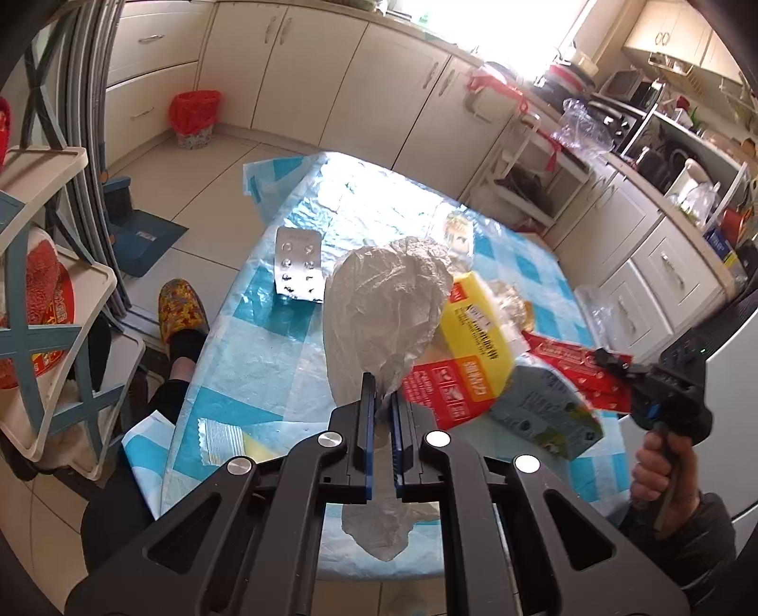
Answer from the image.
So which is further, the small foil wrapper or the checked table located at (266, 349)?
checked table
So which is further, the milk carton or the crumpled white plastic bag?
milk carton
So which is further, the red-lined waste bin or the silver pill blister?
red-lined waste bin
Measure the width of the silver pill blister from the image. Measure in centimetres. Digits only.
4.2
